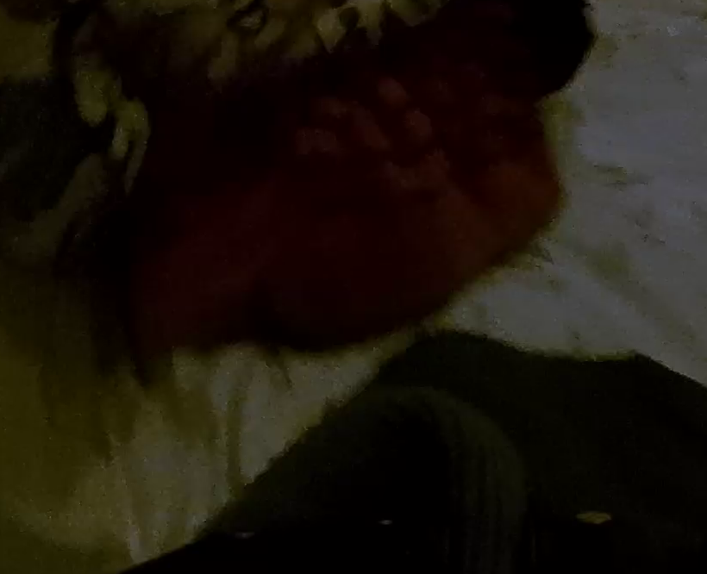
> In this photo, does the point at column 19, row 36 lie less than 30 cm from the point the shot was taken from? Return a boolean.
true
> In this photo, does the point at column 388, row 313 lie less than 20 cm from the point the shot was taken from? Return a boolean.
false
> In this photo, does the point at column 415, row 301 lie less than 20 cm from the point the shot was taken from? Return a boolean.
false
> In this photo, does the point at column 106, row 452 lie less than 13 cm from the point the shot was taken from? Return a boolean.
false
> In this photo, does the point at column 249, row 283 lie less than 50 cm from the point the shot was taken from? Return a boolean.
true
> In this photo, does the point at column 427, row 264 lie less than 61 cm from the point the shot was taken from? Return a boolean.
true
